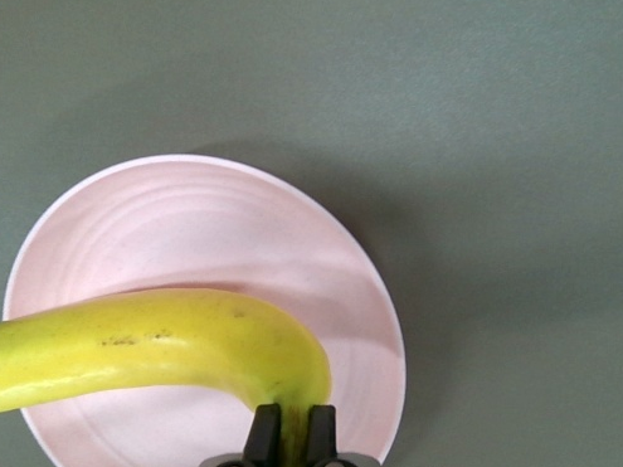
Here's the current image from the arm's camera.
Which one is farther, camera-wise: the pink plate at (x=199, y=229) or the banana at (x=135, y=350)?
the pink plate

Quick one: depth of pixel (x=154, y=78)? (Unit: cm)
approx. 23.7 cm

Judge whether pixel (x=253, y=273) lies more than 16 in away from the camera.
no

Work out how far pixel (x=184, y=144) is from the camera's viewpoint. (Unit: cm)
approx. 24.0 cm

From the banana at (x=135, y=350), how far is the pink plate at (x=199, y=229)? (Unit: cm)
approx. 7.0 cm

